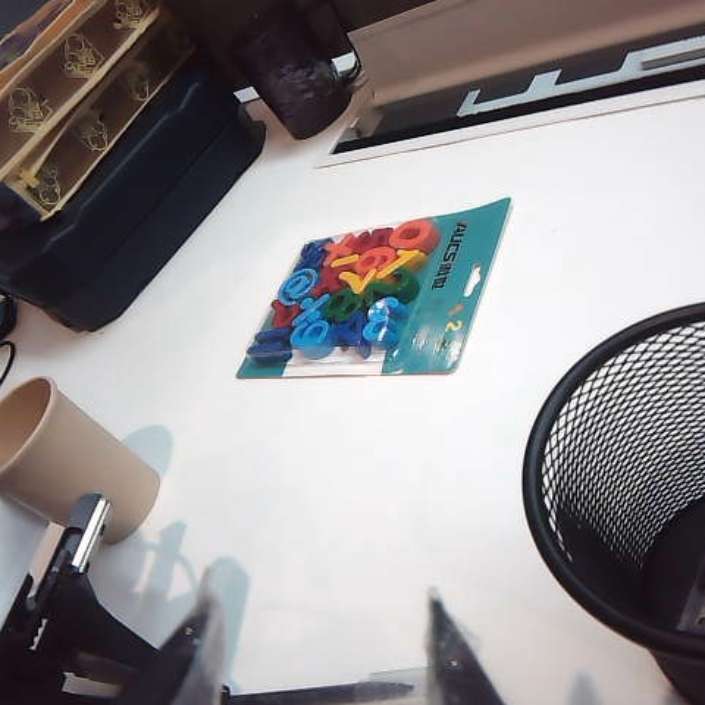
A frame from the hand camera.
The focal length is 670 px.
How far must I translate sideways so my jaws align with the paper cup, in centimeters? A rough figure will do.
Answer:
left: 18 cm
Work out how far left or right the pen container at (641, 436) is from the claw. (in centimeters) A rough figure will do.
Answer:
right: 9 cm
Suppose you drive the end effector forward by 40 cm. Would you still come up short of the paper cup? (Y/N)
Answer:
N
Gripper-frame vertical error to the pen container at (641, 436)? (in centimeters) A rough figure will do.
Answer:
down: 5 cm
